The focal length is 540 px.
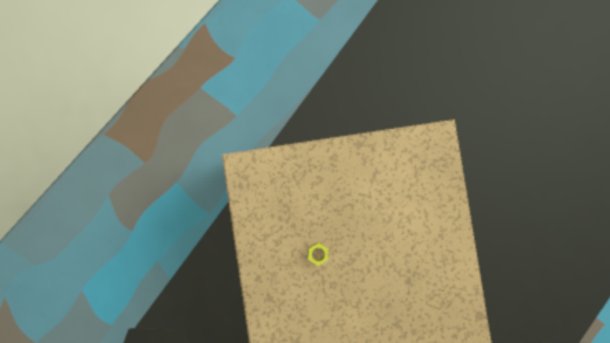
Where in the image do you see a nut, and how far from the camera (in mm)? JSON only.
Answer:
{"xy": [318, 261], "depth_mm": 274}

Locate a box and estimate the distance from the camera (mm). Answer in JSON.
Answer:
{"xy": [375, 270], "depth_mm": 281}

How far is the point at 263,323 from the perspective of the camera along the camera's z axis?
277 mm

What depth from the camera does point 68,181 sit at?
349 mm

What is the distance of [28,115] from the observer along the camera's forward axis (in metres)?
0.959

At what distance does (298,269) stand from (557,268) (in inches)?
7.57

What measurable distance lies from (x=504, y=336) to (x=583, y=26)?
0.706ft

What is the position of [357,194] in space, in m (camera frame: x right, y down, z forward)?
(0.027, 0.012, 0.280)

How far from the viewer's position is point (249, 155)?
277 millimetres

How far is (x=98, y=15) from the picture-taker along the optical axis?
965 millimetres

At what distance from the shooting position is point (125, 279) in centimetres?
35.1

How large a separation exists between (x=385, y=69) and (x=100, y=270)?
8.95 inches

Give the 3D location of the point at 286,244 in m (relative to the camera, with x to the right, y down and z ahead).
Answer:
(-0.010, 0.037, 0.278)

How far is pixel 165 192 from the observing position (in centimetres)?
35.2

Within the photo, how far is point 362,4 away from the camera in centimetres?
35.9
